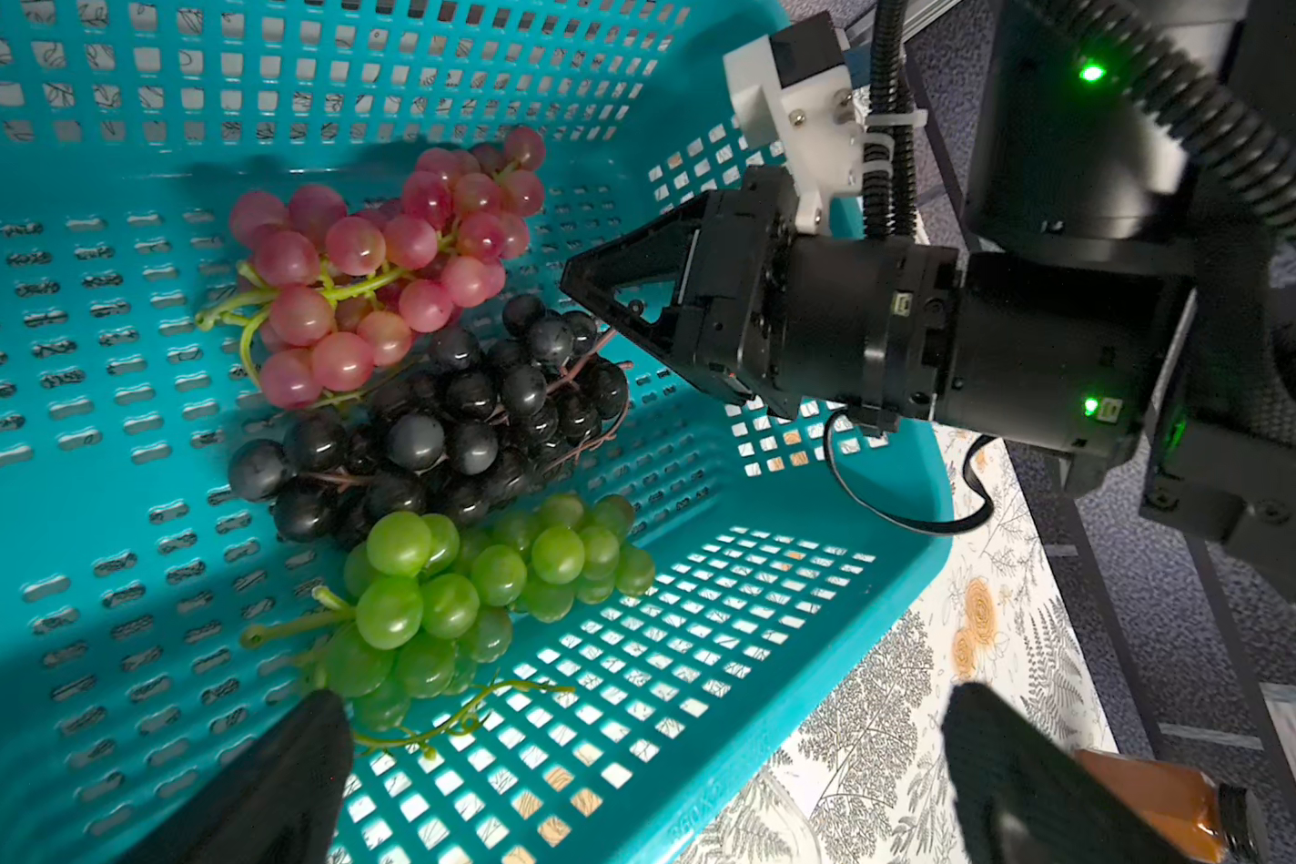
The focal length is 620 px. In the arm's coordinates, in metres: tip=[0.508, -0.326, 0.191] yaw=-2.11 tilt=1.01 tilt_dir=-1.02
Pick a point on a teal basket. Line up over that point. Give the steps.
Teal basket: pixel (86, 28)
Going straight down, the gripper lands at: (397, 672)
Offset right in the image ≈ -0.111 m
Offset up in the image ≈ 0.150 m
Image right, in the arm's axes = (cos(yaw), sin(yaw)) = (cos(-2.11), sin(-2.11)) = (-0.513, -0.858)
Image up, in the arm's axes = (-sin(yaw), cos(yaw)) = (0.858, -0.513)
Move = offset right * image right + offset up * image up = -0.111 * (-0.513, -0.858) + 0.150 * (0.858, -0.513) = (0.186, 0.018) m
New position = tip + move = (0.508, -0.326) + (0.186, 0.018) = (0.694, -0.308) m
Length of the move = sqrt(0.186^2 + 0.018^2) = 0.187 m
Lined up before moving (within 0.02 m)? 0.187 >= 0.02, so no
